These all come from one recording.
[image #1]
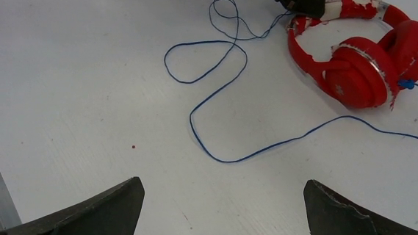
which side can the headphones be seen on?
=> Right.
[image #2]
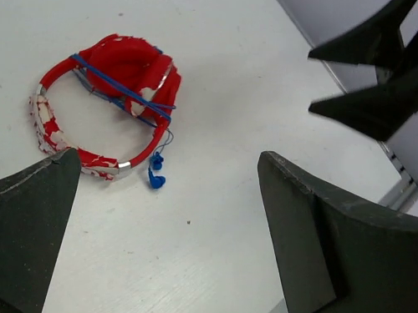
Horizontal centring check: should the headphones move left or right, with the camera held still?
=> Right.
